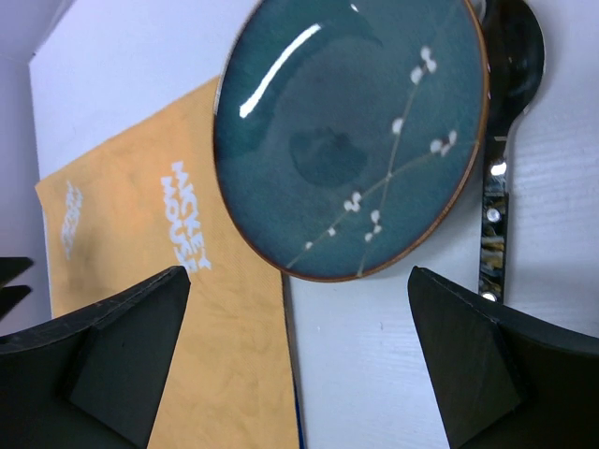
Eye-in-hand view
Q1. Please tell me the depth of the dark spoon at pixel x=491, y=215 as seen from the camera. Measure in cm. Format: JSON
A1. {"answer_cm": 19.2}

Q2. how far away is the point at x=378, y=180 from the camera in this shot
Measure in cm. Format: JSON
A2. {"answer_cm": 23.3}

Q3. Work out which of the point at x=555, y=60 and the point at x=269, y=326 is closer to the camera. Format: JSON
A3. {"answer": "point at x=555, y=60"}

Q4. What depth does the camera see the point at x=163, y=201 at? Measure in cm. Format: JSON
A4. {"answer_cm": 41.1}

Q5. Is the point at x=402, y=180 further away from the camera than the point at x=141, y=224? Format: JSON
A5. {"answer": false}

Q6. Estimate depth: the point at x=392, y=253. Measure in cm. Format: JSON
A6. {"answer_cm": 20.9}

